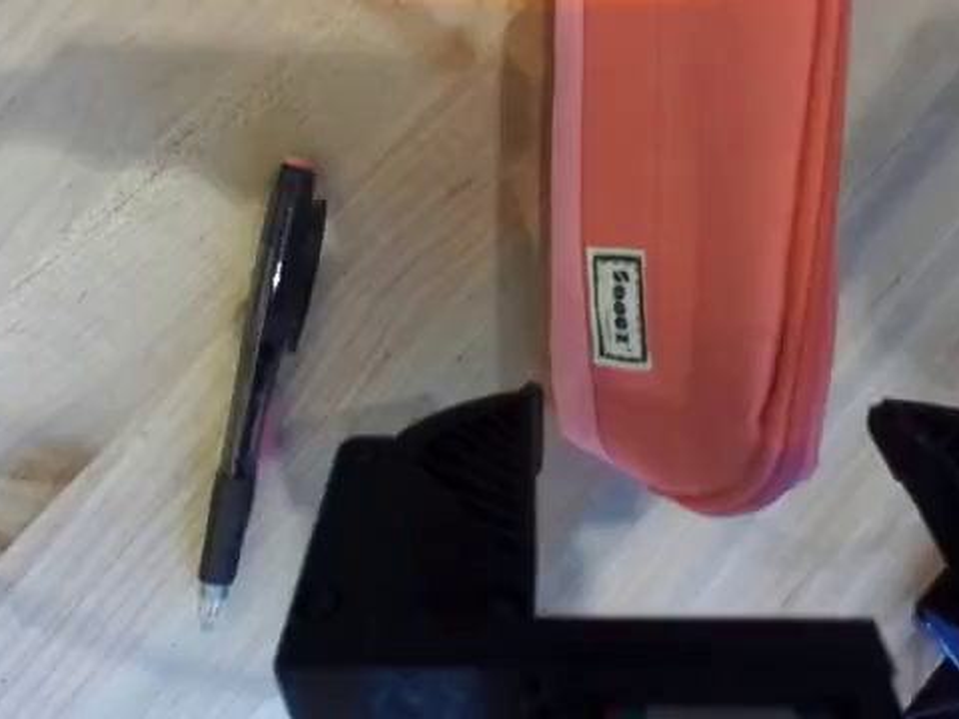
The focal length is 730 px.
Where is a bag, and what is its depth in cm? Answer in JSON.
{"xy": [700, 238], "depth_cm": 18.5}
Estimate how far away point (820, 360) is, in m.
0.189
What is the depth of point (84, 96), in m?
0.196
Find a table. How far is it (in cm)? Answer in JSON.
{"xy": [74, 238], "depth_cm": 20.0}
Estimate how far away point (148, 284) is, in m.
0.209
